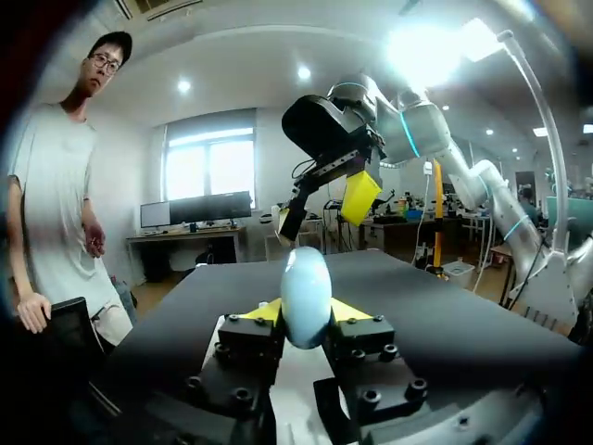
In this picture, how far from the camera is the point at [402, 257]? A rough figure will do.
~5 feet.
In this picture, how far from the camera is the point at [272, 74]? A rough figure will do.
~6 feet.
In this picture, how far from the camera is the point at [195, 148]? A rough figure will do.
~8 feet.
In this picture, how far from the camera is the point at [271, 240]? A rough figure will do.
~8 feet.
